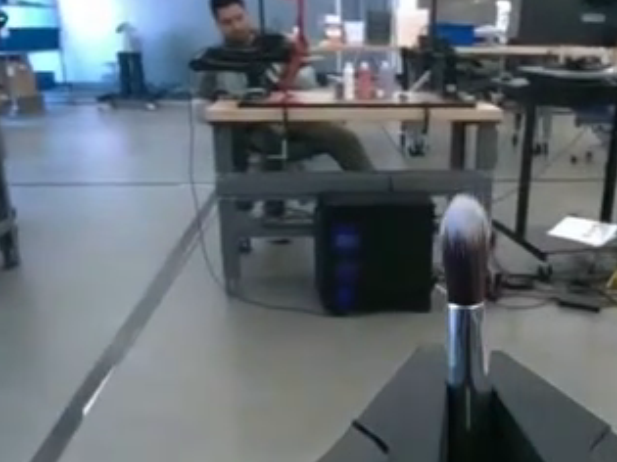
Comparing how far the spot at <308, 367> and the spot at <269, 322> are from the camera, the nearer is the spot at <308, 367>.
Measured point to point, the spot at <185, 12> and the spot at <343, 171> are 3.31 m apart.
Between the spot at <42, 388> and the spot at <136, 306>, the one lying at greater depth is the spot at <136, 306>.
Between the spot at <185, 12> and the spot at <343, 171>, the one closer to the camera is the spot at <343, 171>.
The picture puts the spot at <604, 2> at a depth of 2.59 m.
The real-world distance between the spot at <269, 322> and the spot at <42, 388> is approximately 0.83 m.
